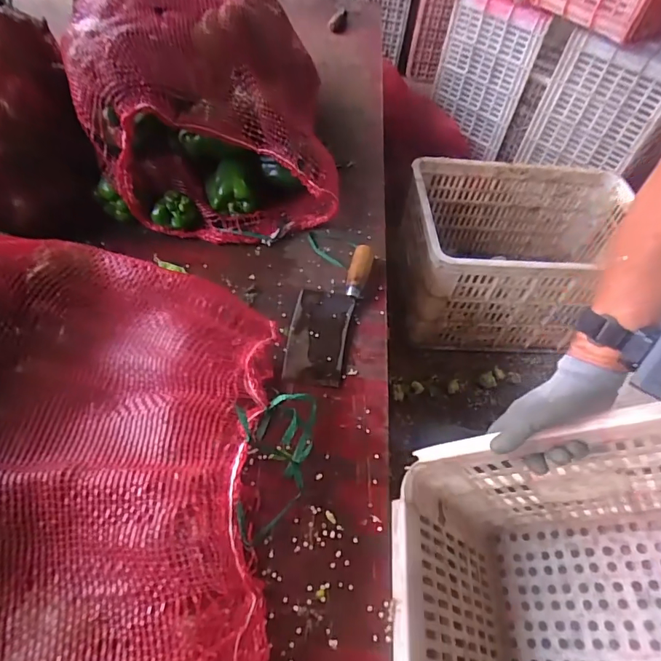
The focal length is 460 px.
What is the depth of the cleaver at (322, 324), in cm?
68.7
